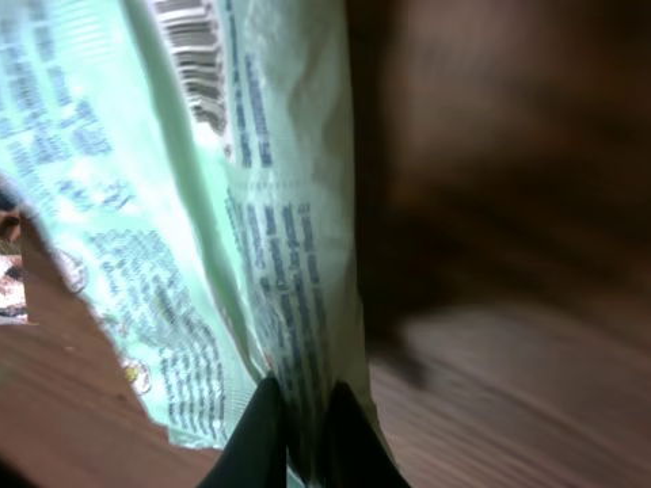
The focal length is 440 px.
Prompt: Is the closest approach of the TCP's axis to the mint-green snack packet within 50 millimeters?
Response: No.

Prompt: Along the approach direction, how far must the gripper still advance to reach the mint-green snack packet (millimetres)? A rough figure will do.
Response: 17

